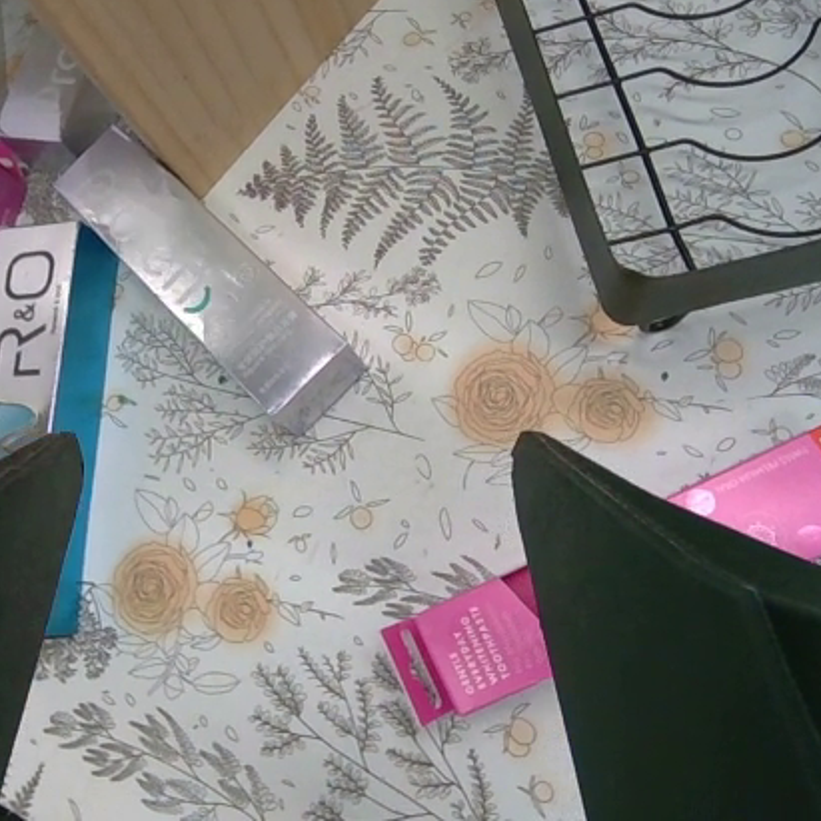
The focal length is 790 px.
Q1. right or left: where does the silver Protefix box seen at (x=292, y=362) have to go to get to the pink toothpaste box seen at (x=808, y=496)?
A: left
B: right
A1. B

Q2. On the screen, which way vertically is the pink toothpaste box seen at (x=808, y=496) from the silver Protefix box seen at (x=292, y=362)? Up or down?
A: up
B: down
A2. B

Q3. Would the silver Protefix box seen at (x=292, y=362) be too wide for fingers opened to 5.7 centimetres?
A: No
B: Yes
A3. A

